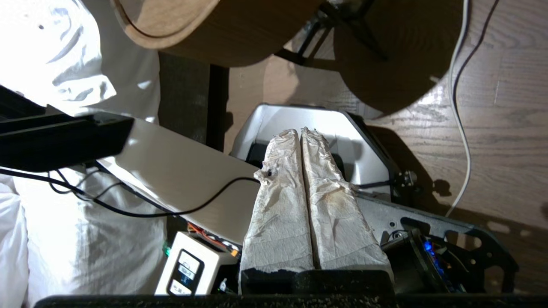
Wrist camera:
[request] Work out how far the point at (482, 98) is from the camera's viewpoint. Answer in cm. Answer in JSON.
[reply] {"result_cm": 62.4}
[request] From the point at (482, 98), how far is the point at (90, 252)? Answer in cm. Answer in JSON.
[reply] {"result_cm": 111.8}
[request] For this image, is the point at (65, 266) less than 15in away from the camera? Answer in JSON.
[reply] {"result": false}
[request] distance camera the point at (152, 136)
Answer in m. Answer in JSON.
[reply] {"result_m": 0.318}
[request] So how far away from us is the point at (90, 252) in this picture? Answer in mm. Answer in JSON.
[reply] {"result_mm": 807}
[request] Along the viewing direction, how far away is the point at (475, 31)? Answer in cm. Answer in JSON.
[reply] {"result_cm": 62.0}
